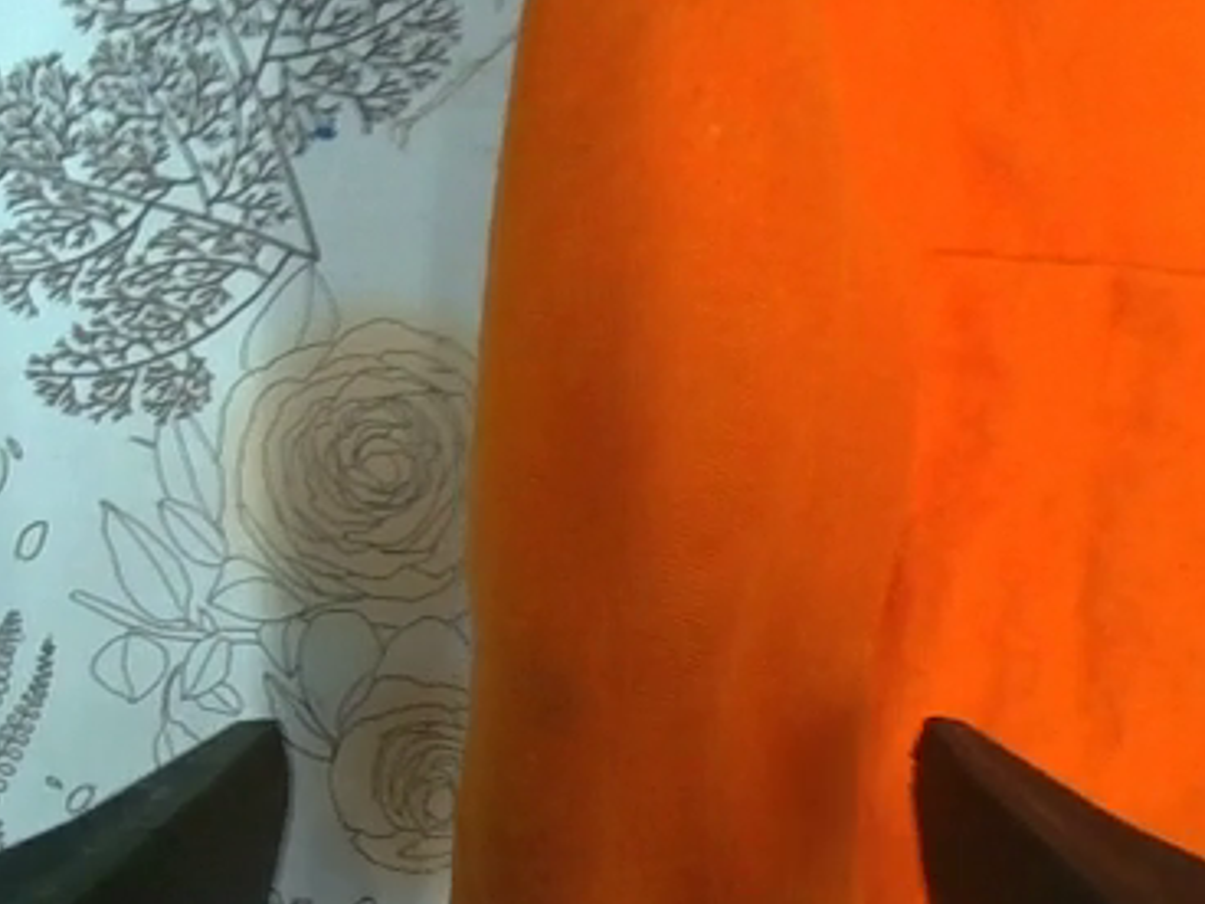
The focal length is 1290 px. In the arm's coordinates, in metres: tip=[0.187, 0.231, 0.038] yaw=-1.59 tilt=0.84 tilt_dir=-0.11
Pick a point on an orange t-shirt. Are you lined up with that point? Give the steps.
Orange t-shirt: pixel (1072, 302)
Going straight down, the gripper lands at: (598, 753)
Gap right in the picture ≈ 0.063 m
Gap up in the picture ≈ 0.055 m
Picture right, in the arm's axes = (cos(yaw), sin(yaw)) = (cos(-1.59), sin(-1.59)) = (-0.019, -1.000)
Picture up, in the arm's axes = (-sin(yaw), cos(yaw)) = (1.000, -0.019)
Move = gap right × picture right + gap up × picture up = 0.063 × (-0.019, -1.000) + 0.055 × (1.000, -0.019) = (0.054, -0.064) m
Target = tip + move = (0.187, 0.231) + (0.054, -0.064) = (0.241, 0.167) m
Distance to move = √(0.054² + (-0.064)²) = 0.084 m
Lined up (within 0.02 m)? 0.084 ≥ 0.02, so no
